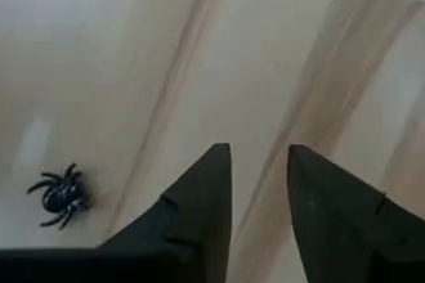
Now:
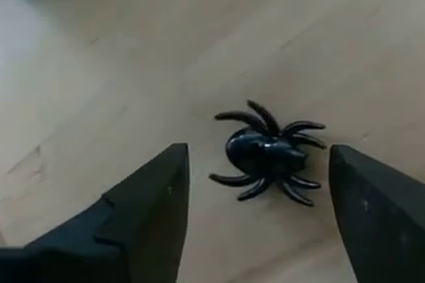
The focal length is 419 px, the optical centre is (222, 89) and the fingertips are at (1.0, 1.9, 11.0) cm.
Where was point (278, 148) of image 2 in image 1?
[68, 189]
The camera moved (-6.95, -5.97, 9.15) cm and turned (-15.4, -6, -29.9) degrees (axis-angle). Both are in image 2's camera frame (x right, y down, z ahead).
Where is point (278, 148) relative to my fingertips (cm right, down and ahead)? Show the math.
Same point in image 1: (68, 189)
Lens distortion: small
With the camera's turn undone = (68, 189) rotated by (15.4, 6, 29.9) degrees = (115, 3)
Parallax in x = 115 - 278 = -163 px
Pixels from centre = 115 - 222 = -107 px
Depth = (focal length · move right - pixels from centre · move ahead) / parallax = (419 · (-6.95) - (-107) · 9.15) / (-163) = (-2912.05 - (-979.05)) / (-163) = -1933 / (-163) = 11.9 cm
Right of the camera = (x - centre x) · depth / focal length = (278 - 222) · 11.9 / 419 = 1.6 cm
Down from the camera = (y - centre y) · depth / focal length = (148 - 89) · 11.9 / 419 = 1.7 cm
Offset = (right, down, depth) - fingertips = (1.6, 1.7, 11.9) - (1.0, 1.9, 11.0) = (0.6, -0.2, 0.9) cm
Between the fingers? maybe
